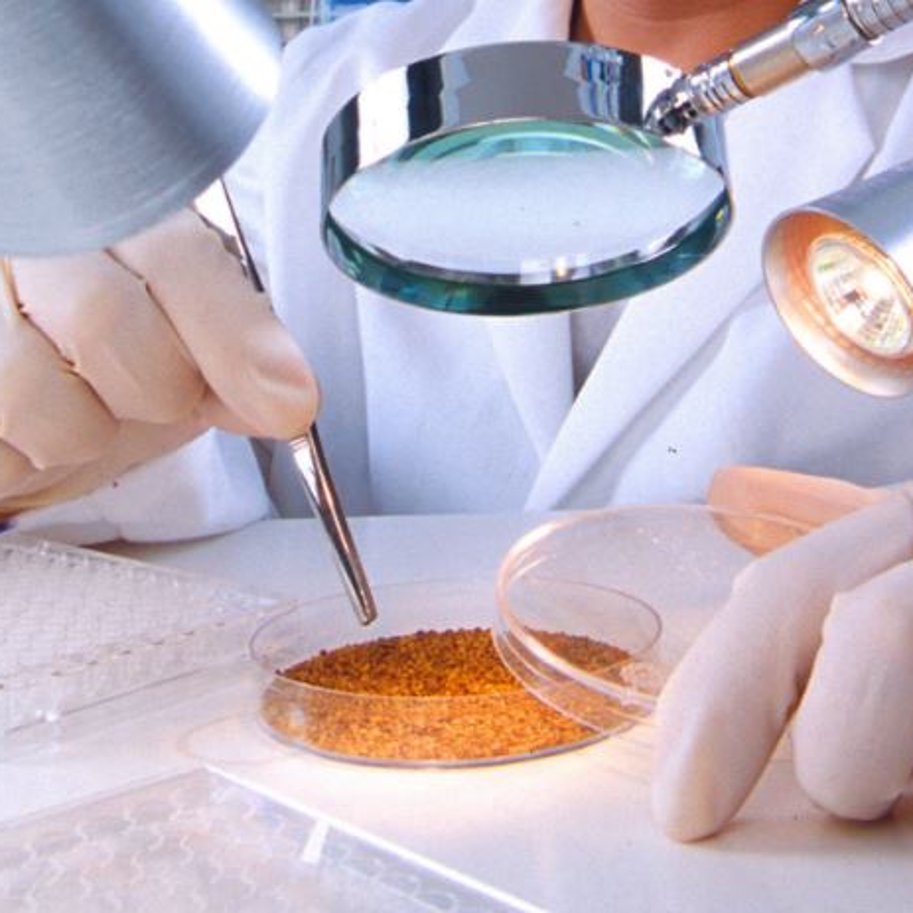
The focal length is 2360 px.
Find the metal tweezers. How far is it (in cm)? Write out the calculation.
Position in the image: (302, 442)
Edge pixels: (215, 186), (369, 620)
Apparent size = √((369 − 215)² + (620 − 186)²) = 461 px
Physical size ≈ 11.7 cm
Distance from the camera = focal length × physical size / apparent size = 2360 × 11.7 / 461 = 59.9 cm
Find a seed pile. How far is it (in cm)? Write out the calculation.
Position in the image: (424, 699)
Edge pixels: (263, 702), (626, 655)
Apparent size = √((626 − 263)² + (702 − 655)²) = 366 px
Physical size ≈ 8.4 cm
Distance from the camera = focal length × physical size / apparent size = 2360 × 8.4 / 366 = 54.2 cm
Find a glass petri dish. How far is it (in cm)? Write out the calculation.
Position in the image: (405, 712)
Edge pixels: (251, 653), (622, 724)
Apparent size = √((622 − 251)² + (724 − 653)²) = 378 px
Physical size ≈ 8.7 cm
Distance from the camera = focal length × physical size / apparent size = 2360 × 8.7 / 378 = 54.3 cm
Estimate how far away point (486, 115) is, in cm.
40.9
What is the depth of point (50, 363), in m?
0.61
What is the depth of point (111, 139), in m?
0.31
